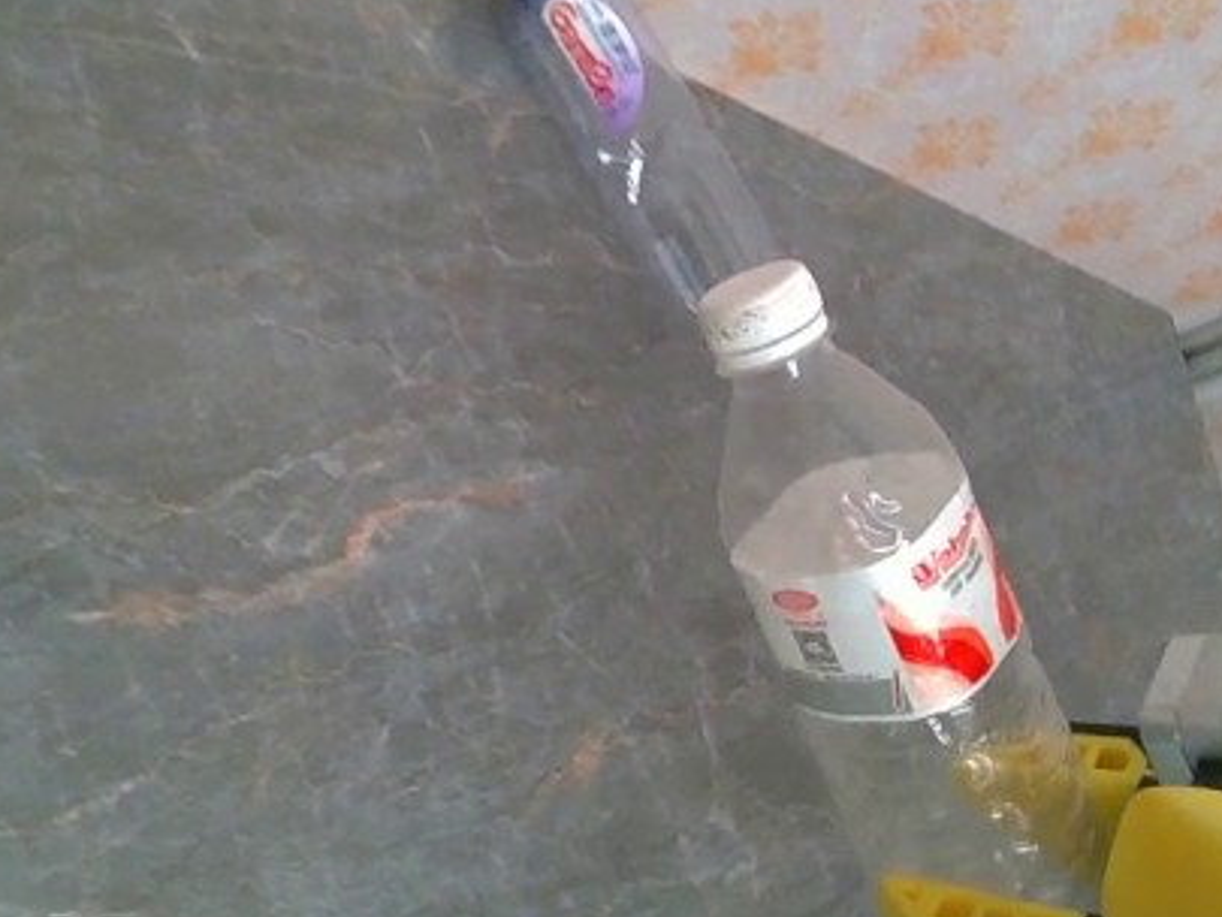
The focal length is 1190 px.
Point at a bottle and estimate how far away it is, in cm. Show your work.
Position in the image: (867, 565)
Endpoints: (770, 649), (996, 556)
Size in pixels = √((996 − 770)² + (649 − 556)²) = 244 px
Actual size ≈ 6.6 cm
Distance from the camera = focal length × actual size / size in pixels = 1190 × 6.6 / 244 = 32.2 cm
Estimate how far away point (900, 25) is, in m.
0.586
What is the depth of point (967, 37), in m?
0.593
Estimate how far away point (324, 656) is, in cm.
37.7
